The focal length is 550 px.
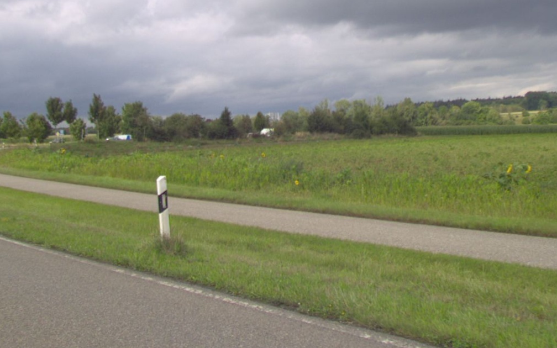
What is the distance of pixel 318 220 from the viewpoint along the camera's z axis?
475 inches

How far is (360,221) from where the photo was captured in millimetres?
11743

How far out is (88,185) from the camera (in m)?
21.9

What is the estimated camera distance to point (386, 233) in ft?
33.2

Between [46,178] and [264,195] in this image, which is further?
[46,178]

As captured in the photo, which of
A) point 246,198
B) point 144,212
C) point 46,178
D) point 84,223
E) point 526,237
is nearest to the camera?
point 526,237

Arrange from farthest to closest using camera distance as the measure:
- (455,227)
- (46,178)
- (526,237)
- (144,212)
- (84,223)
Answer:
(46,178) > (144,212) > (84,223) > (455,227) > (526,237)

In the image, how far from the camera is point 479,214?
11405 millimetres

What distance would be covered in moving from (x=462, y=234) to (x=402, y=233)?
1.04 m

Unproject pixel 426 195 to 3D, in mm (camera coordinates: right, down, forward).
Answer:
(3496, 488, 13266)

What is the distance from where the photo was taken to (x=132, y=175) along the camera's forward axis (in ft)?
69.3

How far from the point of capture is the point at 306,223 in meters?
11.8

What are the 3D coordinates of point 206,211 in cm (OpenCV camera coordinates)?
(-183, 92, 1403)

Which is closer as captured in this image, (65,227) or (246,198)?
(65,227)

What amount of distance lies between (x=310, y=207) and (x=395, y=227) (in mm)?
2796

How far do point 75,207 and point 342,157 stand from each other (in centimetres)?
3510

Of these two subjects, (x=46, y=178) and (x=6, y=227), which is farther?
(x=46, y=178)

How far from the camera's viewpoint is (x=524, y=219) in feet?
35.4

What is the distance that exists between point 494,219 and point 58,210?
1037cm

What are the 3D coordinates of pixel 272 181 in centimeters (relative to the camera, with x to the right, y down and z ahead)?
(-19, 21, 1697)

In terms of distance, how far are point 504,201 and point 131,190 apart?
12222mm

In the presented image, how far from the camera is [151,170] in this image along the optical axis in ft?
67.1

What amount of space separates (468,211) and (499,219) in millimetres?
1151
